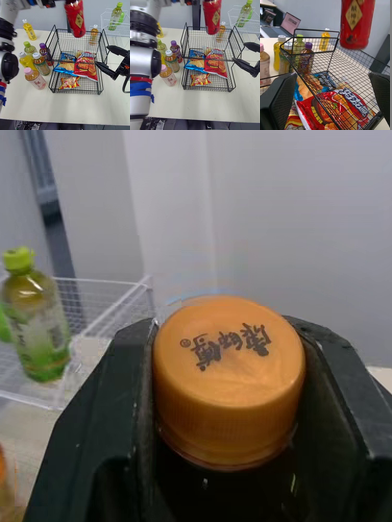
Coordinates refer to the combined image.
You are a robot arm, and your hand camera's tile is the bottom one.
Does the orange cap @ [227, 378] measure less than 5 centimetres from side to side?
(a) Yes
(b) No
a

